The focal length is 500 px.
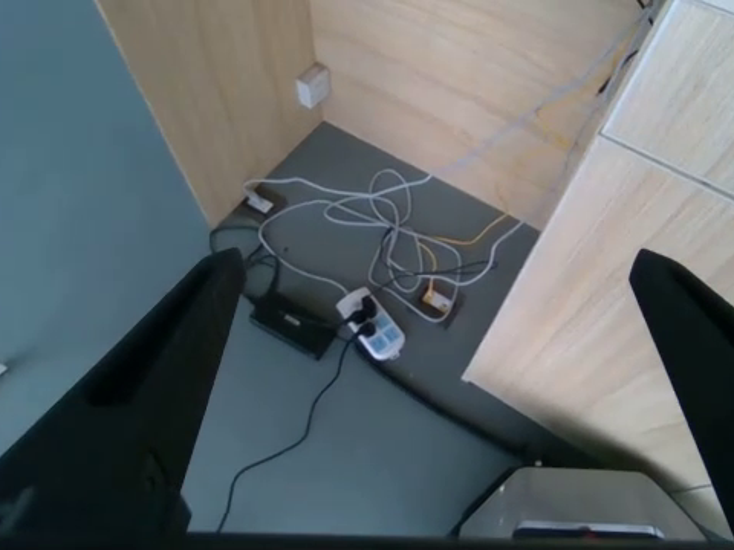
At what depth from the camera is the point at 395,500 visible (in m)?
0.950

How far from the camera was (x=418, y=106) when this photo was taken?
1.142 meters

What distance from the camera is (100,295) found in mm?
1156

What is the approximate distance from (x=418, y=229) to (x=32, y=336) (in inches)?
33.71

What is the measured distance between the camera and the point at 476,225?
48.00 inches

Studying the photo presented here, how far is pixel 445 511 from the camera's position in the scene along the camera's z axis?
940 mm

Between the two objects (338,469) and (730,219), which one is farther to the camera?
(338,469)

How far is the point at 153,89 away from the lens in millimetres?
907

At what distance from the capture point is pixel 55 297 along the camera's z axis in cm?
115.4

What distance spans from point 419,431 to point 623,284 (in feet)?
1.905

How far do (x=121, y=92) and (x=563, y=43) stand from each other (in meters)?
1.170

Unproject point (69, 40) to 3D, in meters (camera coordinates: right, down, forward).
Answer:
(-0.854, -0.677, 1.548)

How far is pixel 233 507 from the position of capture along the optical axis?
0.948 meters

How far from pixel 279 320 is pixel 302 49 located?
0.608 m

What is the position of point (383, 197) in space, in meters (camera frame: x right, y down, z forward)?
(0.042, -0.187, 1.254)

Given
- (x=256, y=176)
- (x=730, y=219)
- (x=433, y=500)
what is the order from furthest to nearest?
(x=256, y=176), (x=433, y=500), (x=730, y=219)

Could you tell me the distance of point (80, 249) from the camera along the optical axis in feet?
3.974

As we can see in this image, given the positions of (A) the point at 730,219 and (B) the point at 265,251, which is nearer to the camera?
(A) the point at 730,219

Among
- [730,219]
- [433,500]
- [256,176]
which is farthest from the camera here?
[256,176]

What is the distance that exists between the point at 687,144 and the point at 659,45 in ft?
0.279

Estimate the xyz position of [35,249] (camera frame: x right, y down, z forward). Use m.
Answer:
(-0.746, -0.056, 1.211)

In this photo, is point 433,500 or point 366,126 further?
point 366,126

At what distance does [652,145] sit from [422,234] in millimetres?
810
